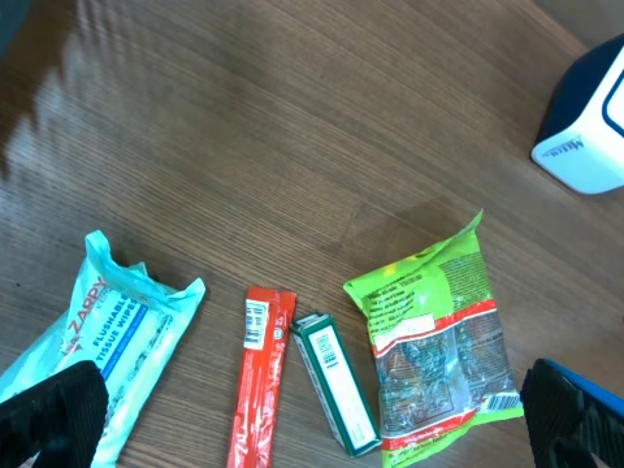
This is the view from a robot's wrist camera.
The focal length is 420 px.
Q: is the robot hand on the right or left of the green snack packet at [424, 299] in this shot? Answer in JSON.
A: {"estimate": "left"}
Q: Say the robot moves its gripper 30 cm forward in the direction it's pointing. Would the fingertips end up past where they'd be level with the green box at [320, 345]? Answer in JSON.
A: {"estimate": true}
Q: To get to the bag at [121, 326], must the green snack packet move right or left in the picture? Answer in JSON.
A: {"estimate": "left"}
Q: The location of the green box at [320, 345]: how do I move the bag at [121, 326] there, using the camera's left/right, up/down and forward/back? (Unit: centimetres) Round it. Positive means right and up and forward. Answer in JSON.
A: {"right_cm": 11, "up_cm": -2, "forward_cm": 4}
